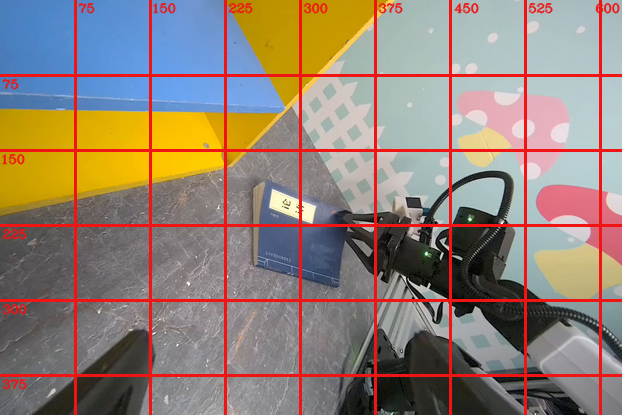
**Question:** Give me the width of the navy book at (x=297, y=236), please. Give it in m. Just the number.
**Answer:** 0.125

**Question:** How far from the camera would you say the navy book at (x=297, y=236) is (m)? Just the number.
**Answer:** 0.438

